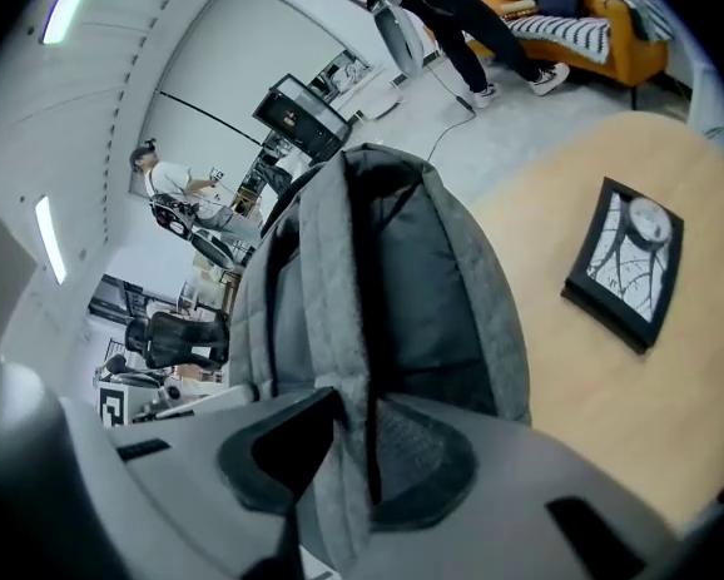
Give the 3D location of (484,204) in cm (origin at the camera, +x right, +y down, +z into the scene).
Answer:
(17.4, -12.3, 23.4)

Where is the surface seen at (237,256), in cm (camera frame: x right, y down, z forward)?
(-244.7, -69.4, 328.4)

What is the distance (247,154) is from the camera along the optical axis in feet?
7.288

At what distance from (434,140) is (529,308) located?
1.306 metres

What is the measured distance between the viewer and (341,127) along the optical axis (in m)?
1.931

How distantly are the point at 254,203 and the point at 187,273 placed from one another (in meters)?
2.442

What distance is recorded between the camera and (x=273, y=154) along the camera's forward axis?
239.4 cm

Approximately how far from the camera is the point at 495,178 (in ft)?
2.216

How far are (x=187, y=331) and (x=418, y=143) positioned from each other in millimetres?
2229

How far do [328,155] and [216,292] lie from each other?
377.9 cm

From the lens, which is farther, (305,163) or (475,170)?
(305,163)

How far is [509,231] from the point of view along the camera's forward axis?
0.662 ft

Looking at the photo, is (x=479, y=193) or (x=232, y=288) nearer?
(x=479, y=193)

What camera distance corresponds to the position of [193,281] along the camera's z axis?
3385 millimetres

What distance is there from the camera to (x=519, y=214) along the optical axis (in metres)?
0.195

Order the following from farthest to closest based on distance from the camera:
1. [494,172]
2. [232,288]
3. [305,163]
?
[232,288]
[305,163]
[494,172]

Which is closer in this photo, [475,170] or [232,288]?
[475,170]

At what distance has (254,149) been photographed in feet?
7.242

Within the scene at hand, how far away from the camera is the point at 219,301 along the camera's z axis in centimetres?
355.8

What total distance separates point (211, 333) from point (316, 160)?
229.6 cm

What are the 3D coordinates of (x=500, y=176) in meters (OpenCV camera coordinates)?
(0.606, -0.503, 0.662)

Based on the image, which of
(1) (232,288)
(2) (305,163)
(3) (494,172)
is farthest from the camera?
(1) (232,288)

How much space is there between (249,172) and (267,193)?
0.762m
